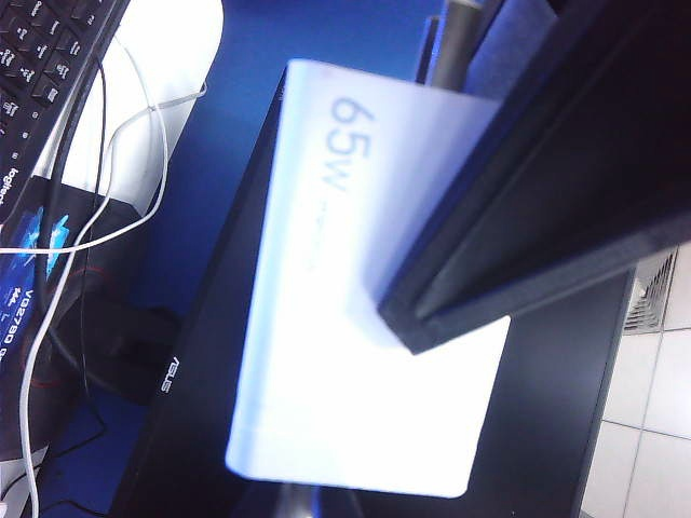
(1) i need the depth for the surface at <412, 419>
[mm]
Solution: That's 94 mm.
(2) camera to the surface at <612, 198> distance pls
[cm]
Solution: Estimated at 8.1 cm.
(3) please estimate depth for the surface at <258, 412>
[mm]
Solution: About 90 mm from the camera.
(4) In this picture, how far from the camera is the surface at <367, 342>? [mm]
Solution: 90 mm or so.
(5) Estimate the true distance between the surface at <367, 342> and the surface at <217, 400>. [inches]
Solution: Around 15.5 in, point to point.
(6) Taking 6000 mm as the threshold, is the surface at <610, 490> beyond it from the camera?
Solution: No
